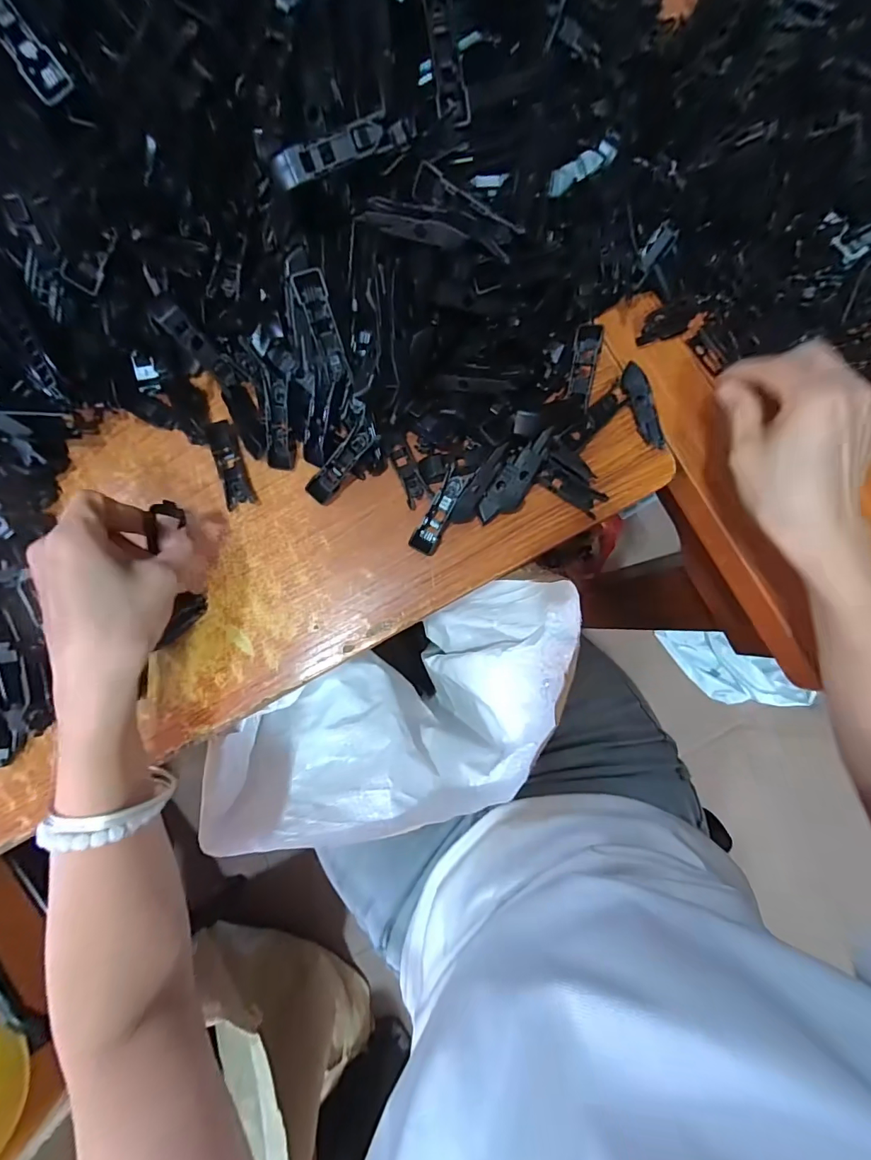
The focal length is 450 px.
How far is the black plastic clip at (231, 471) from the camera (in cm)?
34.2
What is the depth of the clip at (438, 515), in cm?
33.8
